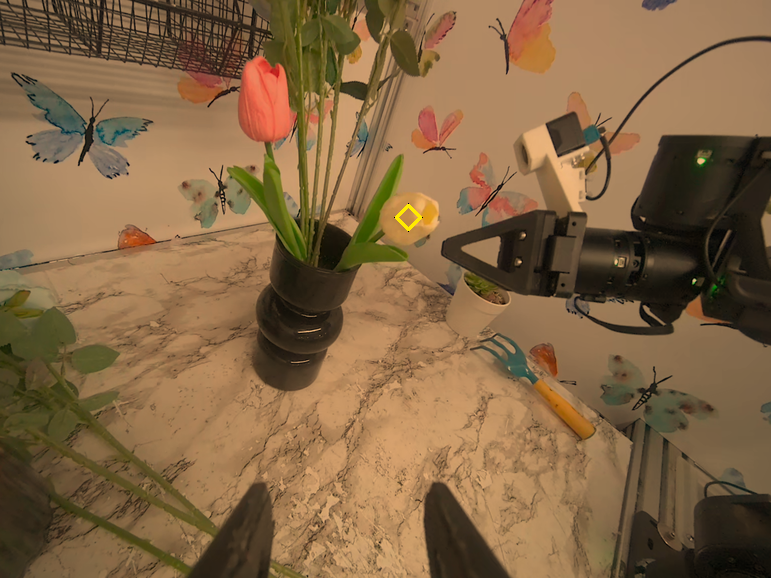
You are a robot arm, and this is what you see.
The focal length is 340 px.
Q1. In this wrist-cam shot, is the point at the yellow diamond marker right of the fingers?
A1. yes

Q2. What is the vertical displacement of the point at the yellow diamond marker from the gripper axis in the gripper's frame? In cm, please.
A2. Looks like 3.7 cm up.

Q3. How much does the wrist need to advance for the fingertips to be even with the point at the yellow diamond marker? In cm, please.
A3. The point at the yellow diamond marker: 15.6 cm.

